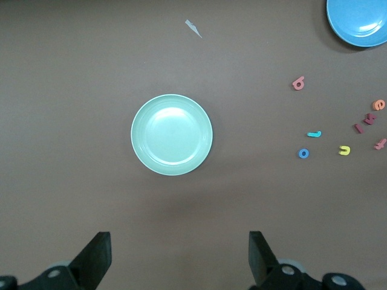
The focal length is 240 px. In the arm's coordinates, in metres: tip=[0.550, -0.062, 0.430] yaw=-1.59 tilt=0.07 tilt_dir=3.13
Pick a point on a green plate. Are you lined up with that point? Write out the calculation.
Green plate: at (172, 134)
Going straight down, the gripper lands at: (191, 145)
Gap right in the image ≈ -0.046 m
Gap up in the image ≈ 0.027 m
Image right, in the arm's axes = (cos(yaw), sin(yaw)) = (cos(-1.59), sin(-1.59)) = (-0.019, -1.000)
Image up, in the arm's axes = (-sin(yaw), cos(yaw)) = (1.000, -0.019)
Move = gap right · image right + gap up · image up = -0.046 · (-0.019, -1.000) + 0.027 · (1.000, -0.019) = (0.028, 0.045) m
Target = tip + move = (0.550, -0.062) + (0.028, 0.045) = (0.578, -0.017) m
Length of the move = √(0.028² + 0.045²) = 0.053 m
Lined up (within 0.02 m)? 0.053 ≥ 0.02, so no
